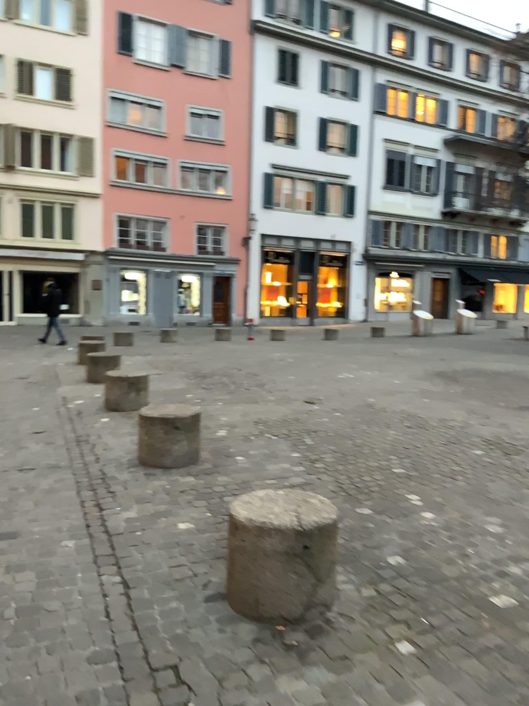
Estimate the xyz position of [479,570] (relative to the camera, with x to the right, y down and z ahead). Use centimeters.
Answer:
(105, 109, 285)

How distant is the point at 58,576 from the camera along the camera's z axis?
2.69 m

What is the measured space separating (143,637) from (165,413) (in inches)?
90.1

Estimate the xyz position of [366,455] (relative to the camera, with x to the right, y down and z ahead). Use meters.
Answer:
(0.82, 0.87, 4.66)

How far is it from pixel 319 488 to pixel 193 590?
5.10 ft

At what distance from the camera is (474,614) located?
2.47 meters

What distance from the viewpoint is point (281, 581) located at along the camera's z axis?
2.36m

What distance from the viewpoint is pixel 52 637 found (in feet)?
7.33

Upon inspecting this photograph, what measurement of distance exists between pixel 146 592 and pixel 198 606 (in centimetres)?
26

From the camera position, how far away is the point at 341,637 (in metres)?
2.28

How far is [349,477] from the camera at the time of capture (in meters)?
4.18

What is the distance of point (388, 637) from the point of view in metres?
2.30

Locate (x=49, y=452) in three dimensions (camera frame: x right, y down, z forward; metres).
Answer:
(-1.61, 0.81, 4.43)

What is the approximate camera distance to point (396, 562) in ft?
9.54

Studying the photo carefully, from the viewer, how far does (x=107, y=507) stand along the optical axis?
139 inches

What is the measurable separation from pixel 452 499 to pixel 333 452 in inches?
43.9

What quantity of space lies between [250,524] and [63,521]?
1380mm
